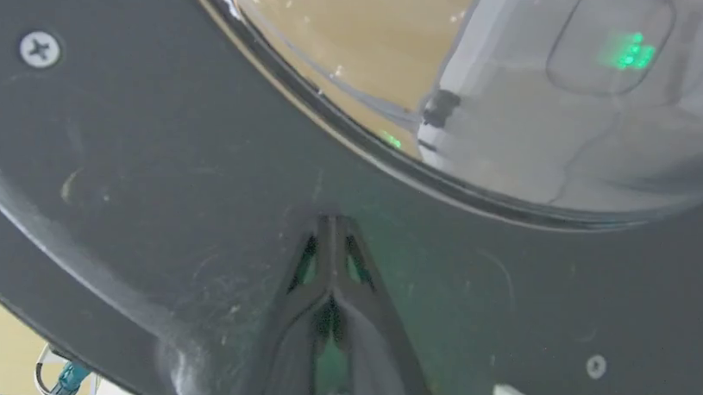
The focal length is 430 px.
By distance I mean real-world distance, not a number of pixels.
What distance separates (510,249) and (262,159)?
0.083 metres

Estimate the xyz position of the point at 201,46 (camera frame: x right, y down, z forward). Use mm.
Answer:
(-38, -38, 105)

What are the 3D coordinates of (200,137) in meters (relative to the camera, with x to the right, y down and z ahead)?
(-0.039, -0.015, 0.106)

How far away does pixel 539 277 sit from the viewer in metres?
0.141

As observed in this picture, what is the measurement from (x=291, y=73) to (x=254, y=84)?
1.1 centimetres

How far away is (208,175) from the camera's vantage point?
0.107 m

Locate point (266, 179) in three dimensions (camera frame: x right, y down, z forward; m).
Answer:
(-0.023, -0.005, 0.111)

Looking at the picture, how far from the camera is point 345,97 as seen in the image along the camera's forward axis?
0.388 ft

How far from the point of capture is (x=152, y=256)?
105 mm

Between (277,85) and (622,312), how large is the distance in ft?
0.455

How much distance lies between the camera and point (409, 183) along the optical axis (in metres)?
0.124

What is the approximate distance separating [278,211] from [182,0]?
0.060 m

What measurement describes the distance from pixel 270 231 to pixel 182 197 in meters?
0.024

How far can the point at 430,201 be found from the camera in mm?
126

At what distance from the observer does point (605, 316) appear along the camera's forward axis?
14.8cm

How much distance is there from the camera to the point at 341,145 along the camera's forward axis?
11.6 centimetres

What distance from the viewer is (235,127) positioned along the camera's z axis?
108mm
